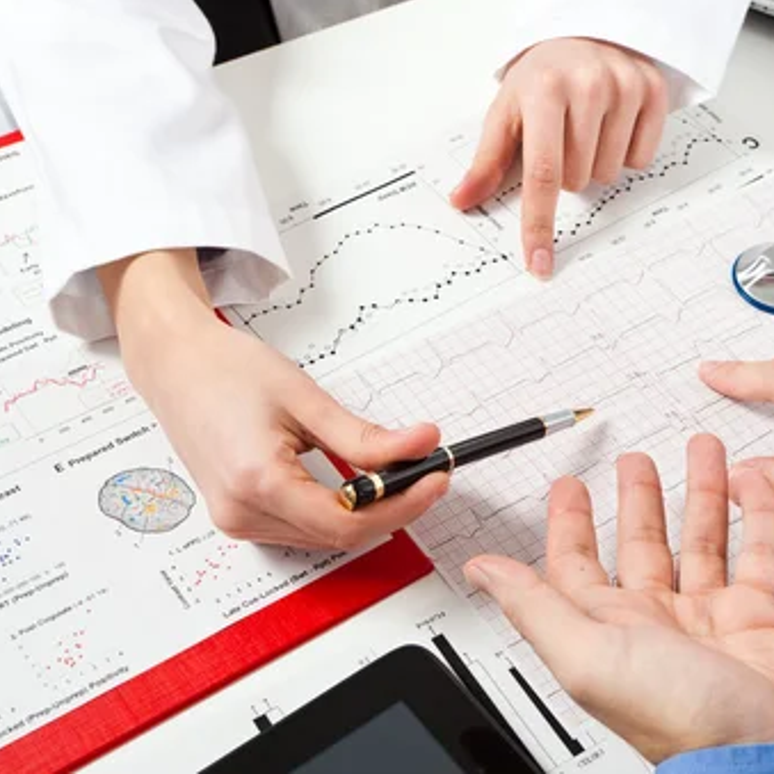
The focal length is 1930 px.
Query: The pen at (455, 457) — how wide is it in reality, in cm? Round it.
Result: 1 centimeter.
Query: Please estimate the real-world length of the pen at (455, 457), taking its longest visible dimension. Answer in cm. Round it.
Result: 13 centimeters.
Query: Depth to the pen at (455, 457), please. Answer in cm. Round it.
Result: 94 centimeters.
